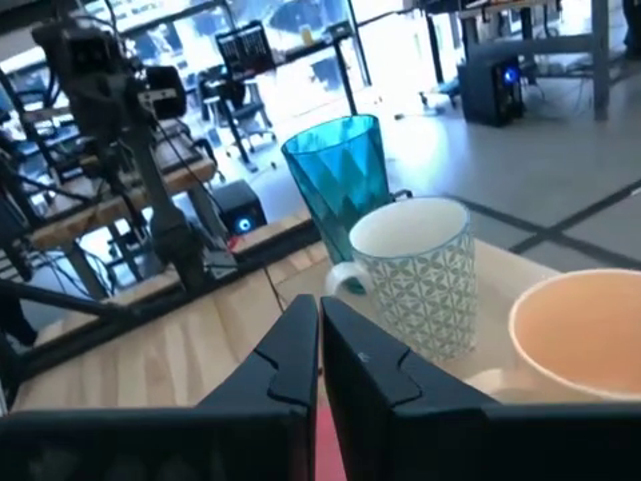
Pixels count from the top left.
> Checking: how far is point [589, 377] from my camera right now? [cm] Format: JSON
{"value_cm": 25}
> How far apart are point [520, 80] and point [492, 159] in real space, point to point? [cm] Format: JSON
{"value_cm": 87}
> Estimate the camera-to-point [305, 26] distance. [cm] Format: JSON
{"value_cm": 440}
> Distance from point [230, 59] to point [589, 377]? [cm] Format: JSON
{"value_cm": 440}
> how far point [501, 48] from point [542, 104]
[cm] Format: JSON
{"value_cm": 61}
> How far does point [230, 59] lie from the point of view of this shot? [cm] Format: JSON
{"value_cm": 412}
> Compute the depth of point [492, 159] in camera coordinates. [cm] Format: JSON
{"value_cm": 310}
